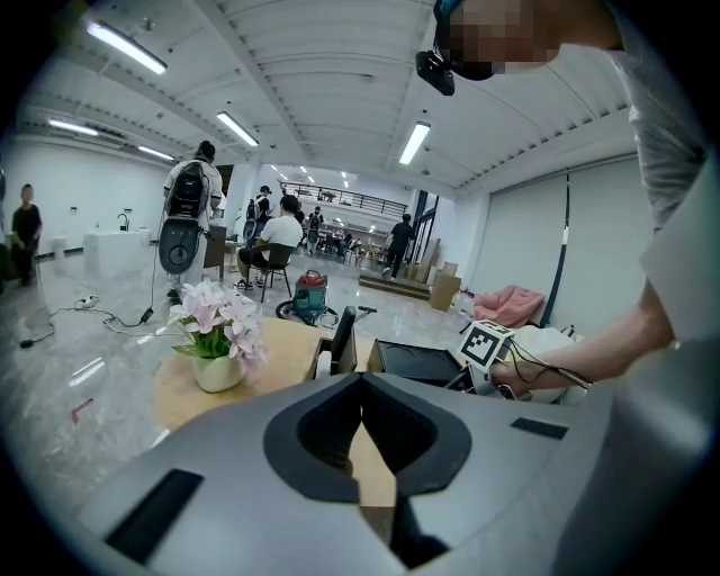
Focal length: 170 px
- Estimate depth: the spot at (451, 316).
- about 9.5ft
- Estimate depth: the spot at (278, 228).
- about 5.5ft
- Estimate depth: the spot at (321, 315).
- about 5.8ft
- Estimate depth: the spot at (483, 270).
- about 9.2ft
- Estimate depth: the spot at (415, 306).
- about 9.9ft
- Estimate depth: the spot at (423, 270).
- about 15.0ft
